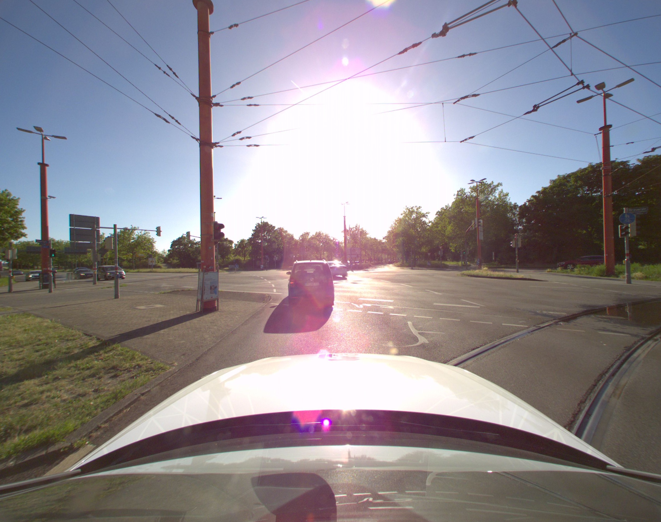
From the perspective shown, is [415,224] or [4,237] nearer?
[4,237]

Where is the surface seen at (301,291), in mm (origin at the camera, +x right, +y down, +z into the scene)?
(-1154, 1074, 8383)

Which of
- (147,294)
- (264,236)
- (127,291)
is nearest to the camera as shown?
(147,294)

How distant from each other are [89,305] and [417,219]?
179ft

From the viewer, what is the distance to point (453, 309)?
7.65 m

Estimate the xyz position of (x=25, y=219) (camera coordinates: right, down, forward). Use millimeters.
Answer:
(-45585, -5834, 36467)

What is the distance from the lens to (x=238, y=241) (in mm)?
78932

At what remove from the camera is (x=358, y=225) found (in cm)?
6097

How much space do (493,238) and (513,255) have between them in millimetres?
11733

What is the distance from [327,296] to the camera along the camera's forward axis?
851 centimetres

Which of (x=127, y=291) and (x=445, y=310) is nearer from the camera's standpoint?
(x=445, y=310)

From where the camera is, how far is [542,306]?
784cm

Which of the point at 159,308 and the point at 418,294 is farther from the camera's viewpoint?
the point at 418,294

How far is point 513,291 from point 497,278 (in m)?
5.90

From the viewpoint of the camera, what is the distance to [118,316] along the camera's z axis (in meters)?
6.89

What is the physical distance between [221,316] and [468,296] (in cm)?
912

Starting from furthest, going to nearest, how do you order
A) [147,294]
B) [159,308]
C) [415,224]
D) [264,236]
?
[264,236] → [415,224] → [147,294] → [159,308]

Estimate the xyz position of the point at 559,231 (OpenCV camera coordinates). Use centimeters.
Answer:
(3009, -368, 3310)

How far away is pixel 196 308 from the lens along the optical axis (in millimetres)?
8130

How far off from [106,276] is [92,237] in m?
8.08

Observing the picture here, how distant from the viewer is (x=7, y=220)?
32.5 meters

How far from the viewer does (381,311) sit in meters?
7.48

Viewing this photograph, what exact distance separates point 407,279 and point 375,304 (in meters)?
9.82
